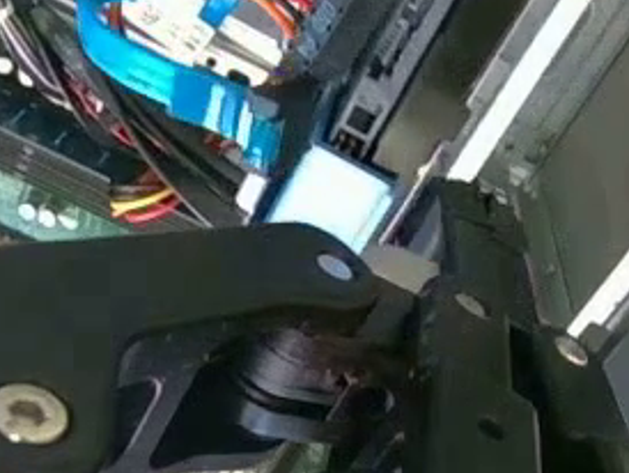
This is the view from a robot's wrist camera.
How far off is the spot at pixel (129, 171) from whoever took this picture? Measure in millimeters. 341 mm
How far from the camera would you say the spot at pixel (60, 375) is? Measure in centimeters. 7.7 cm
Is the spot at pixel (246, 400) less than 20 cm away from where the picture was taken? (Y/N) Y
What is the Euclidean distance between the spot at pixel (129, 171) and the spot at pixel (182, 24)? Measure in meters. 0.069 m
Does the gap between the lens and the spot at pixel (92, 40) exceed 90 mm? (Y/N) Y
